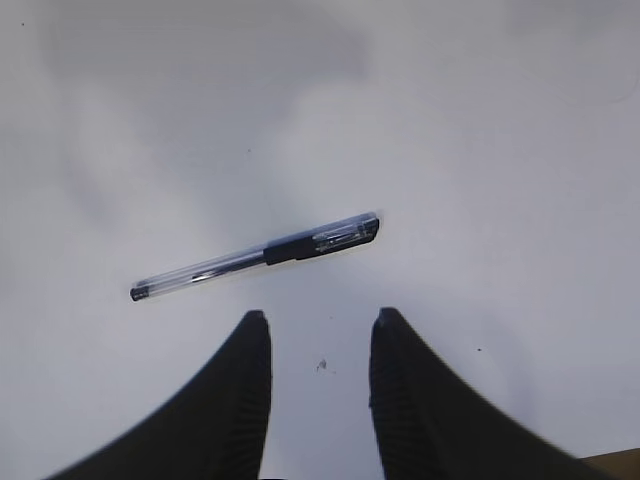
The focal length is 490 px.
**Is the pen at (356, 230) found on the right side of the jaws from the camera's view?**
Yes.

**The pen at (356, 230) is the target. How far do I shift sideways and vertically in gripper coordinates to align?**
Right by 0.025 m and down by 0.046 m.

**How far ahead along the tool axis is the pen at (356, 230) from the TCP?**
Roughly 0.149 m.

